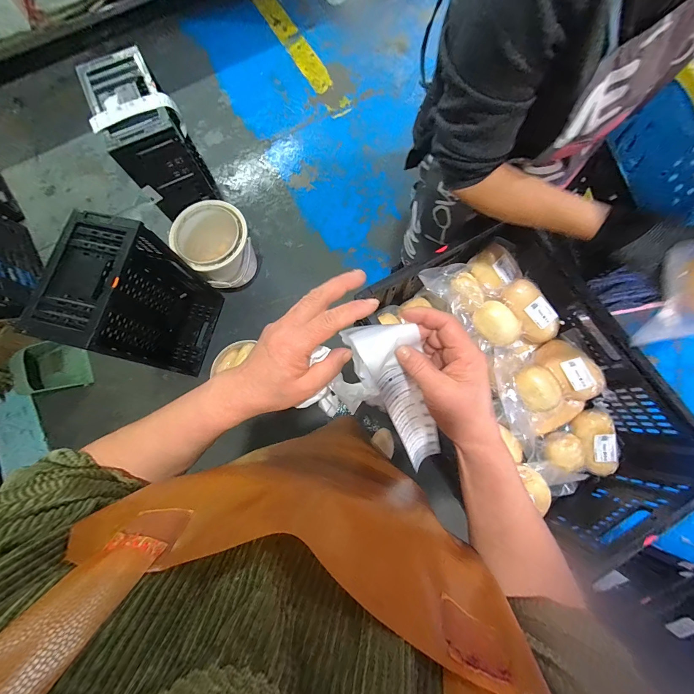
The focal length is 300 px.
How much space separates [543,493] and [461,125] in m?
0.667

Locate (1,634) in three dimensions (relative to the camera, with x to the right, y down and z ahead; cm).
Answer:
(-15.9, 13.2, 13.8)

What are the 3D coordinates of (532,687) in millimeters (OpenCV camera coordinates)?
(100, 184, 162)

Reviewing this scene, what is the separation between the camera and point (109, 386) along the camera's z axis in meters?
1.422

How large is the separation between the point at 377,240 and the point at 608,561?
1.390 metres

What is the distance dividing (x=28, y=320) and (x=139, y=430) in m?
0.855

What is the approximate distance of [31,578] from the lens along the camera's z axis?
0.530 feet

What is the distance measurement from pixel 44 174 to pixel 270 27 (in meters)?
1.584

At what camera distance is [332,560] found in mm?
178

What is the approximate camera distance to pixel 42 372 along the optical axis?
1314 millimetres

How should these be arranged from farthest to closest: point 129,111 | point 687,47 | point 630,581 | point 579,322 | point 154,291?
point 154,291 → point 129,111 → point 630,581 → point 579,322 → point 687,47

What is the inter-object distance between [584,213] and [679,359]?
5.250ft

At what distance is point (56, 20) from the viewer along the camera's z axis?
5.305ft

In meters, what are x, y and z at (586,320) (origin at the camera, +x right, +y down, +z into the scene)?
(0.476, -0.053, 0.597)

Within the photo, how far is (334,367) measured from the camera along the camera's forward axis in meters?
0.293

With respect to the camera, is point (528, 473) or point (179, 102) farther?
point (179, 102)

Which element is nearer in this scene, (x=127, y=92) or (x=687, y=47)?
(x=687, y=47)

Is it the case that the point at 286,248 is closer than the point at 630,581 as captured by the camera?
No

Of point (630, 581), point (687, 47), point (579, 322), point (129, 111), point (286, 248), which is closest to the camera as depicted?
point (687, 47)

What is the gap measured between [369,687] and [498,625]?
0.347 ft

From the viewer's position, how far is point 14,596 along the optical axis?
0.499 ft

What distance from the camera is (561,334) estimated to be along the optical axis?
64.7cm

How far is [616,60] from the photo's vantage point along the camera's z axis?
324 millimetres
